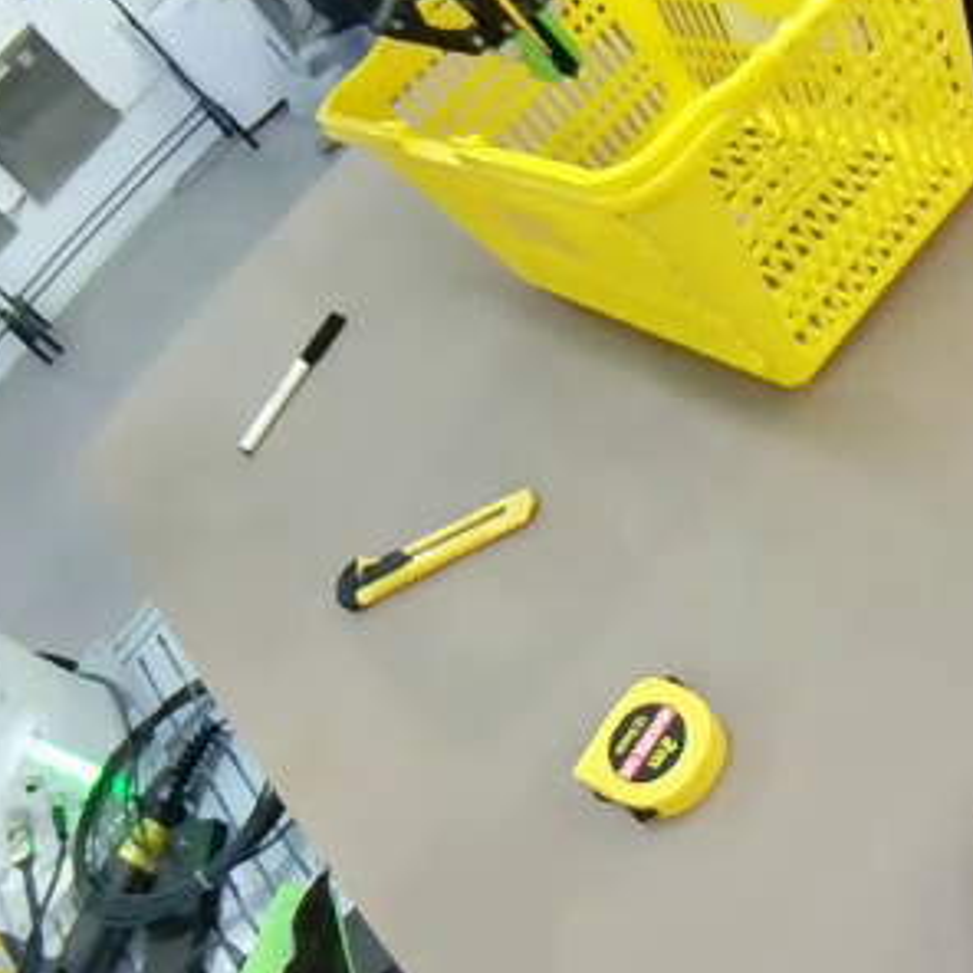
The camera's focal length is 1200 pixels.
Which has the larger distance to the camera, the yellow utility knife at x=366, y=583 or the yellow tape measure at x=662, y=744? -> The yellow utility knife
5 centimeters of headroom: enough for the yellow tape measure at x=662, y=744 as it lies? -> Yes
